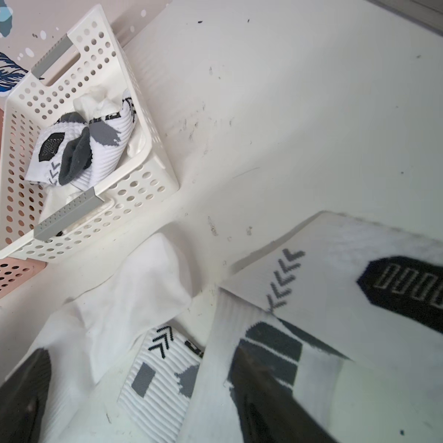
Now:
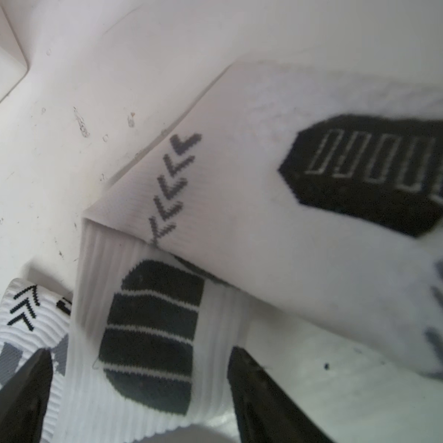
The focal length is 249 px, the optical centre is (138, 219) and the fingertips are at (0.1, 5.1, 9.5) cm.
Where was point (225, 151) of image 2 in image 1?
[321, 264]
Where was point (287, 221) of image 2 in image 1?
[362, 312]
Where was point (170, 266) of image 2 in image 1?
[278, 330]
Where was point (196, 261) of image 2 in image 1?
[301, 327]
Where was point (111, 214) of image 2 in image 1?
[239, 289]
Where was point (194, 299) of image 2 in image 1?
[295, 356]
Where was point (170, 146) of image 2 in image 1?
[283, 255]
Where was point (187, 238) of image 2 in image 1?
[294, 312]
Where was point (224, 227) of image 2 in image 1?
[320, 309]
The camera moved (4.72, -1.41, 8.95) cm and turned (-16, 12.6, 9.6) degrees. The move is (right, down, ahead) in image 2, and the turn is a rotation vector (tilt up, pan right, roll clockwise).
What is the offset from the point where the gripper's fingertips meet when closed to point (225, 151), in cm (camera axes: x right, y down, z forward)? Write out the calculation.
Same point in image 1: (321, 264)
Lens distortion: small
Corrected for the turn = (321, 264) rotated by (16, -12.6, -9.6) degrees = (247, 169)
Disparity in x = 247 - 225 = 22 px
Pixels from centre = 247 - 138 = 109 px
Depth = (focal length * move right - pixels from centre * move ahead) / disparity = (249 * 4.72 - 109 * 8.95) / 22 = (1175.28 - 975.55) / 22 = 199.73 / 22 = 9.1 cm
Right of the camera = (x - centre x) * depth / focal length = (225 - 138) * 9.1 / 249 = 3.2 cm
Down from the camera = (y - centre y) * depth / focal length = (151 - 219) * 9.1 / 249 = -2.5 cm
Offset = (right, down, depth) - fingertips = (3.2, -2.5, 9.1) - (0.1, 5.1, 9.5) = (3.1, -7.6, -0.4) cm
If I closed now, would that point be between the fingertips? no
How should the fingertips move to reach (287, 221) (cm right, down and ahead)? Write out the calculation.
Same point in image 1: (362, 312)
Lens distortion: small, but non-square pixels can throw off triangulation
Estimated depth ~ 7.9 cm
Right of the camera = (x - centre x) * depth / focal length = (287 - 138) * 7.9 / 249 = 4.7 cm
Down from the camera = (y - centre y) * depth / focal length = (221 - 219) * 7.9 / 249 = 0.1 cm
Offset = (right, down, depth) - fingertips = (4.7, 0.1, 7.9) - (0.1, 5.1, 9.5) = (4.6, -5.0, -1.6) cm
If I closed now, would that point be between the fingertips? no
